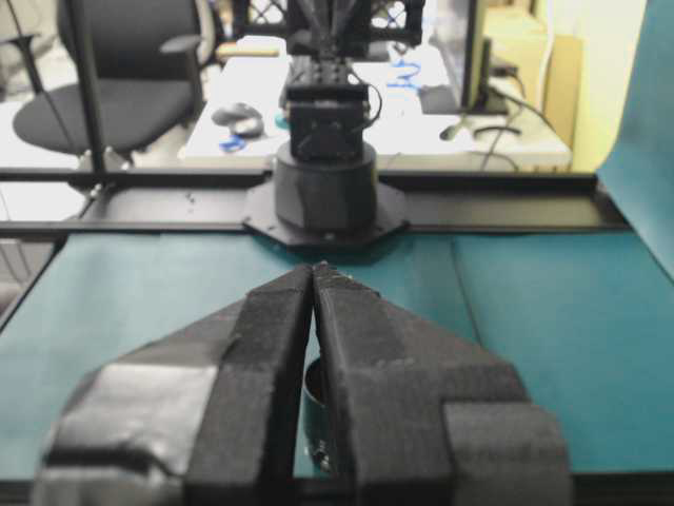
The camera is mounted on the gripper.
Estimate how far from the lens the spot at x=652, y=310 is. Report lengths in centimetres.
It's roughly 54.6cm from the lens.
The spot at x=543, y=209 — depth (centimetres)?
I'd estimate 70.0cm.
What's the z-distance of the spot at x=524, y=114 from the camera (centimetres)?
About 115.3cm from the camera.
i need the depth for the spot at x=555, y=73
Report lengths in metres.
It's 1.840m away.
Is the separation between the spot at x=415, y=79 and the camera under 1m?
No
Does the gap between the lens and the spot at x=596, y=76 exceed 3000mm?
No
